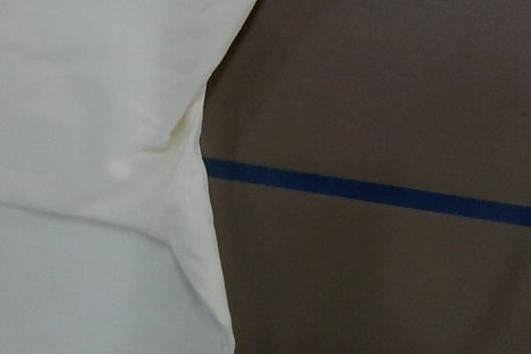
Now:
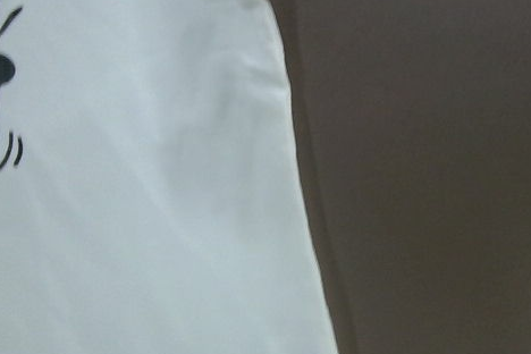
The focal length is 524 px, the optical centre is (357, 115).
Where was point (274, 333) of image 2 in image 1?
out of view
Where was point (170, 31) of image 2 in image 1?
[135, 350]
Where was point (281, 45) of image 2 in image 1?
out of view
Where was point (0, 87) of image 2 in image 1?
out of view
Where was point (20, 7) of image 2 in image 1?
out of view
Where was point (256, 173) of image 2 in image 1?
out of view
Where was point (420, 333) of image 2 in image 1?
out of view
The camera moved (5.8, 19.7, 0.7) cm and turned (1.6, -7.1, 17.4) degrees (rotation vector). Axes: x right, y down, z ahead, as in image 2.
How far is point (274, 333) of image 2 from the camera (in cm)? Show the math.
In image 1: out of view, so can't triangulate
Depth by eye ≈ 25.6 cm
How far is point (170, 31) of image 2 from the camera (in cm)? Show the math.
In image 1: (135, 350)
Lens distortion: small
With the camera's turn undone = (135, 350) rotated by (-1.6, 7.1, -17.4) degrees = (284, 404)
Parallax in y = 404 - 31 = 373 px
Pixels from centre = 404 - 115 = 289 px
Depth = (focal length * move down - pixels from centre * move ahead) / parallax = (524 * 19.7 - 289 * 0.7) / 373 = (10322.8 - 202.3) / 373 = 10120.5 / 373 = 27.1 cm
